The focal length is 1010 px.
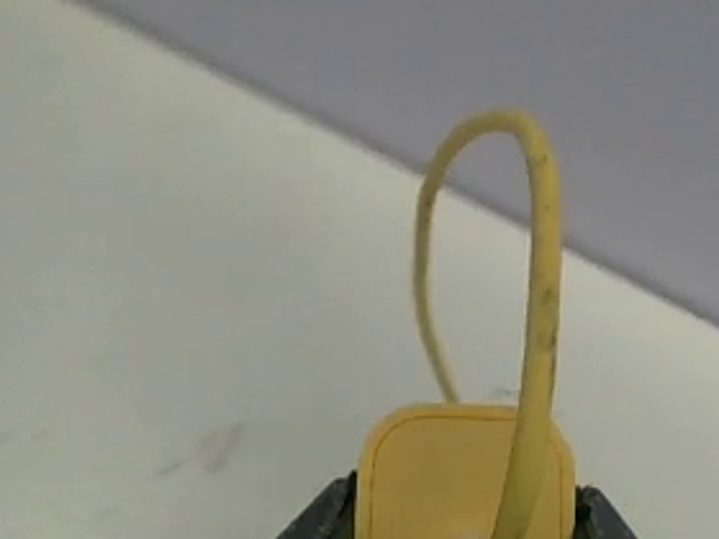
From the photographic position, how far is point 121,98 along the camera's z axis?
19.44 inches

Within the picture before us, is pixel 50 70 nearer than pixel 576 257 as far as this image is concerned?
Yes

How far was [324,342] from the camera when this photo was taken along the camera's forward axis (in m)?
0.473

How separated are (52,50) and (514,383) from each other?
26.3 centimetres

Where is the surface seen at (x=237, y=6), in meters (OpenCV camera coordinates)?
(-0.052, -0.115, 0.474)

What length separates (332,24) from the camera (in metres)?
0.461

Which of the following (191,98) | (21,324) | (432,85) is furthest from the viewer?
(191,98)

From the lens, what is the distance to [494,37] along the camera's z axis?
1.407ft

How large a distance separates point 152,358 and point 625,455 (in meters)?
0.233

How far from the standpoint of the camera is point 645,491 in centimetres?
48.9

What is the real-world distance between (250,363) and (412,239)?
0.106m

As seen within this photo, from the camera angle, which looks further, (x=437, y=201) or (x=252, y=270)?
(x=437, y=201)

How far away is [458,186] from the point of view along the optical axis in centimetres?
52.4

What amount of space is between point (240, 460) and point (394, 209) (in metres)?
0.150

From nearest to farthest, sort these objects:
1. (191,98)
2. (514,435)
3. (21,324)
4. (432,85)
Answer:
(514,435) < (21,324) < (432,85) < (191,98)

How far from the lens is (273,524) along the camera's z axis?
432 millimetres

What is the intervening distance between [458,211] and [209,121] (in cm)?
12.8

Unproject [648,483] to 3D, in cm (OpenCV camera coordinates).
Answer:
(14.7, 10.9, 49.2)

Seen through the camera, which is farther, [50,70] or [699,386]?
[699,386]

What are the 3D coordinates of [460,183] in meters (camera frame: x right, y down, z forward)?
(0.053, -0.043, 0.522)

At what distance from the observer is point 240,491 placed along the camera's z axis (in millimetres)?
434

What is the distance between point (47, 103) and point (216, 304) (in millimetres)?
116

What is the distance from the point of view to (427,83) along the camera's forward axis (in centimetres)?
47.0
